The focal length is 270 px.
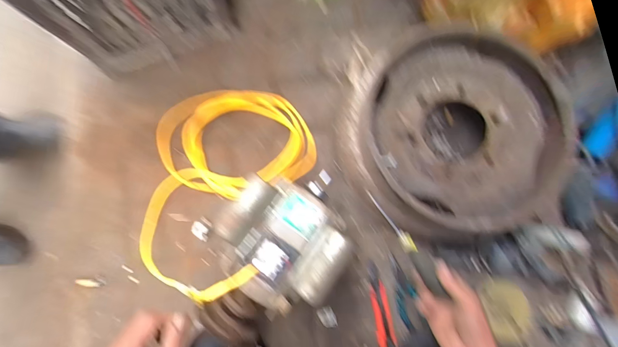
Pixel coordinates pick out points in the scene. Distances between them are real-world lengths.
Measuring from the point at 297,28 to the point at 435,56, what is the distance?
0.34 m

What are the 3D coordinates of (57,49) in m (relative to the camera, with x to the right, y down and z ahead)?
(-0.631, -0.311, 0.669)

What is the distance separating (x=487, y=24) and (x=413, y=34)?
0.16 metres

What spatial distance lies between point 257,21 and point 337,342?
0.78m

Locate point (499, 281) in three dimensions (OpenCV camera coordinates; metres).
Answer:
(0.403, 0.228, 0.565)

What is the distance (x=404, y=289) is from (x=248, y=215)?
385 mm

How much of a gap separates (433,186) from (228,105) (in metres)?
0.48

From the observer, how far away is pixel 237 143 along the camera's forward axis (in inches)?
24.87

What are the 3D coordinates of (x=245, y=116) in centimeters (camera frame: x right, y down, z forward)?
(-15.1, -13.6, 63.5)

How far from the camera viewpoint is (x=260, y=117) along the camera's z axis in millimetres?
636

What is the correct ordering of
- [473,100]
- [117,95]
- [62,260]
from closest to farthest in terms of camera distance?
[473,100], [117,95], [62,260]

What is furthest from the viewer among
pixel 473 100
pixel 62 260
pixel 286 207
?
pixel 62 260

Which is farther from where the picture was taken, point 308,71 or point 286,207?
point 308,71

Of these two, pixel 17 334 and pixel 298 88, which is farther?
pixel 17 334

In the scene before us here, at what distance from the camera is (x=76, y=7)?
51.0 centimetres

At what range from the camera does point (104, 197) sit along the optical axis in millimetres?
610

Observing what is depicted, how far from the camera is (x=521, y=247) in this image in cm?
56.6

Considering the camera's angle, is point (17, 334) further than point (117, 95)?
Yes

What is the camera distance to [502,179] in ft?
1.67

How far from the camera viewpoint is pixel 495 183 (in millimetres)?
514

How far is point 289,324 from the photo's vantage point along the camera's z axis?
0.57 meters

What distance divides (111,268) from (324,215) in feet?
1.66

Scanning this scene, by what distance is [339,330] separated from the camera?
0.58 metres
